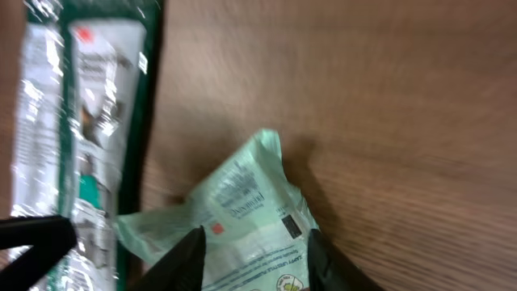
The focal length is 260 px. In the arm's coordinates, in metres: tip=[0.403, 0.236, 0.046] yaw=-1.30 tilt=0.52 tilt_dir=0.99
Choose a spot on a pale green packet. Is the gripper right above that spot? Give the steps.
Pale green packet: pixel (246, 205)
Spot straight below the gripper: (278, 217)
Gap right in the image ≈ -0.016 m
Gap up in the image ≈ 0.003 m
Image right, in the arm's axes = (cos(yaw), sin(yaw)) = (cos(-1.30), sin(-1.30)) = (0.267, -0.964)
Image up, in the arm's axes = (-sin(yaw), cos(yaw)) = (0.964, 0.267)
Move = gap right · image right + gap up · image up = -0.016 · (0.267, -0.964) + 0.003 · (0.964, 0.267) = (-0.001, 0.016) m
New position = tip + move = (0.403, 0.236) + (-0.001, 0.016) = (0.402, 0.252) m
Length of the move = √((-0.001)² + 0.016²) = 0.016 m
Lined up (within 0.02 m)? 0.016 < 0.02, so yes
